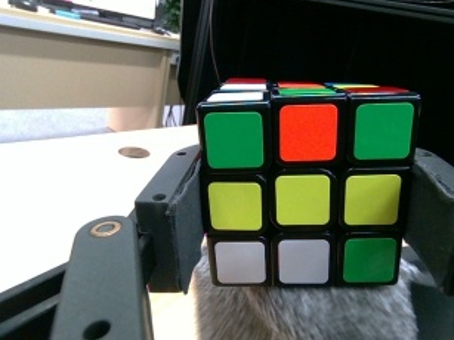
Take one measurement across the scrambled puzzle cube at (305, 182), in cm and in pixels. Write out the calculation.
True size ≈ 5.9 cm
Endpoints: (201, 180), (408, 185)
Size in pixels = √((408 - 201)² + (185 - 180)²) = 207 px
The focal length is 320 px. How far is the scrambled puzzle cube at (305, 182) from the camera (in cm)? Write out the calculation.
Distance = focal length · true size / size in pixels = 320 · 5.9 / 207 = 9.1 cm
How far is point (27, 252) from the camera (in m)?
0.27
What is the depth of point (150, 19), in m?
2.06
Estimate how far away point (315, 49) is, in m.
1.29
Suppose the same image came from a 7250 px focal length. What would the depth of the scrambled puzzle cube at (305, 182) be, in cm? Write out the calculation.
Distance = focal length · true size / size in pixels = 7250 · 5.9 / 207 = 206.6 cm
